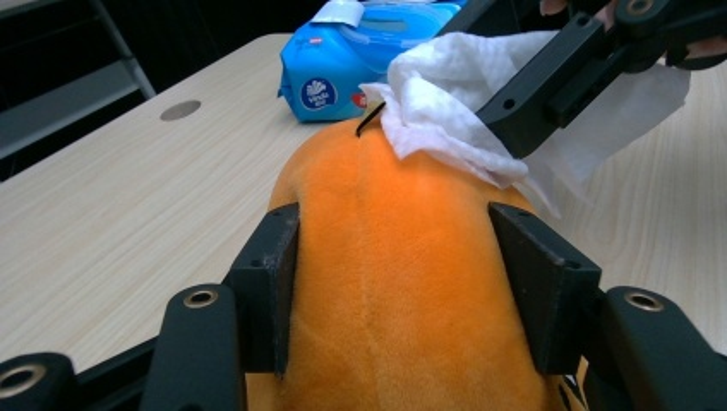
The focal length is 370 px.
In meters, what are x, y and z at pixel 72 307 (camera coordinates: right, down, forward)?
(-0.186, 0.065, 0.236)

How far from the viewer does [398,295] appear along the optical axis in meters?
0.075

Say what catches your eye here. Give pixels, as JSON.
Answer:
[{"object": "wipe", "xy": [446, 95]}]

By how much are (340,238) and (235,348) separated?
0.115 feet

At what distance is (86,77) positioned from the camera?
1.640 metres

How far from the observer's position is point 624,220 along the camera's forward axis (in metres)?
0.210

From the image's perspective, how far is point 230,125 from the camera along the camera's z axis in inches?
15.23

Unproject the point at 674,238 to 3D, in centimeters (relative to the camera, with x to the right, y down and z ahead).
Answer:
(16.4, 1.7, 19.5)

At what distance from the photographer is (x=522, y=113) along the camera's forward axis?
123 mm

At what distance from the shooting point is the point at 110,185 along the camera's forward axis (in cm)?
34.0

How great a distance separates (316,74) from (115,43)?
5.976 ft

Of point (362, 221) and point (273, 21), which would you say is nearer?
point (362, 221)

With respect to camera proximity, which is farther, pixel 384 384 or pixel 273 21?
pixel 273 21

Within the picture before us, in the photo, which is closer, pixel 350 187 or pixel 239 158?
pixel 350 187

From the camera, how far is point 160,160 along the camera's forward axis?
0.360 metres

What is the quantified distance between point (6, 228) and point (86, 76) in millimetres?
1717

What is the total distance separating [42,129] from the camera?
1597 millimetres

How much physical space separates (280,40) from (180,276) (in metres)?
0.457
